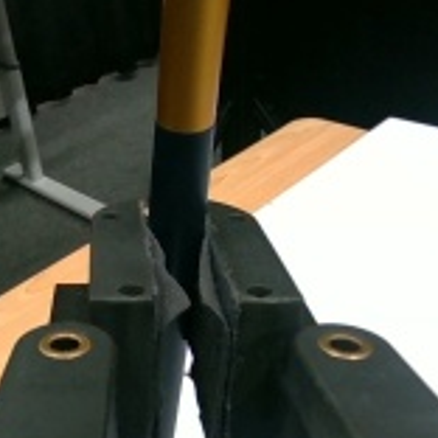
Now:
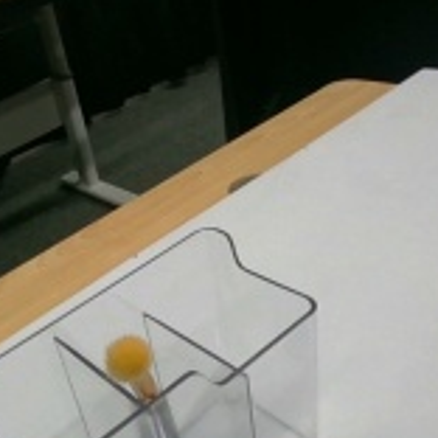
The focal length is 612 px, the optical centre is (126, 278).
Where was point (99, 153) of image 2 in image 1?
[44, 145]
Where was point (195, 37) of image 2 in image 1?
[147, 31]
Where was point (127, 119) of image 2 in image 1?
[74, 110]
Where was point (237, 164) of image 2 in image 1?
hidden
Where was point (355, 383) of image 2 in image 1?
out of view
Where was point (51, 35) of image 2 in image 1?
out of view
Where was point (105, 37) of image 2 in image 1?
[55, 25]
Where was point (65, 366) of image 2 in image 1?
out of view
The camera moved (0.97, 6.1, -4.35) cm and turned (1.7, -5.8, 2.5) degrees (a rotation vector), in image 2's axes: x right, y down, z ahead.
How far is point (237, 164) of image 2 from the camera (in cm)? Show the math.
Same point in image 1: hidden, so can't triangulate
Depth by eye ≈ 57.9 cm
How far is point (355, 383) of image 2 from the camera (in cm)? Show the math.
Same point in image 1: out of view, so can't triangulate
Depth by eye ≈ 31.0 cm
